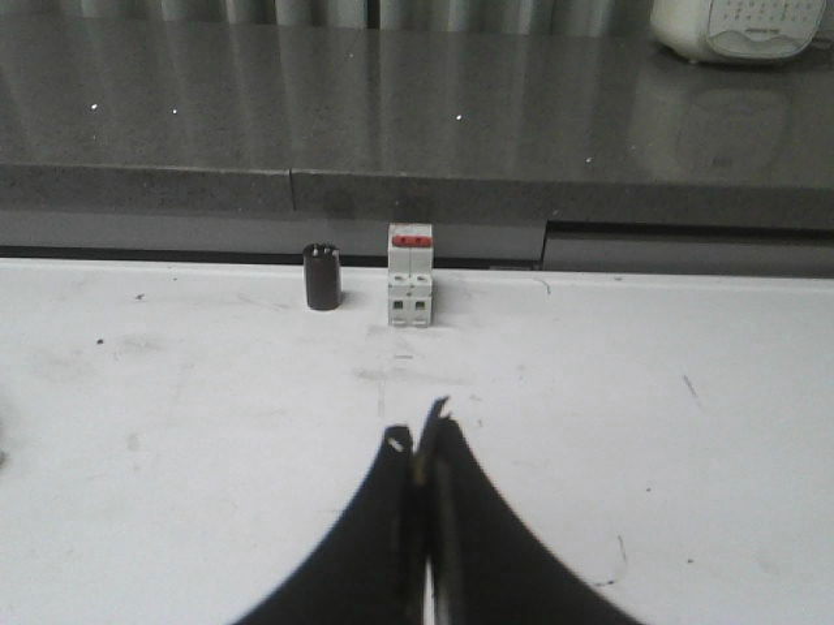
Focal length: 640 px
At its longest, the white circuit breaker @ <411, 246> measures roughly 8.2 centimeters.
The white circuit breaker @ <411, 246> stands 7.1 centimeters high.
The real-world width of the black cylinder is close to 2.7 centimeters.
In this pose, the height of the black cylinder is 5.2 centimeters.
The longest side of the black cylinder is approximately 5.6 centimeters.
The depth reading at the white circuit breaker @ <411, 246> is 49.5 centimeters.
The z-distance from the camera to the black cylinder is 51.2 centimeters.
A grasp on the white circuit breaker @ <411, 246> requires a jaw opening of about 3.3 centimeters.
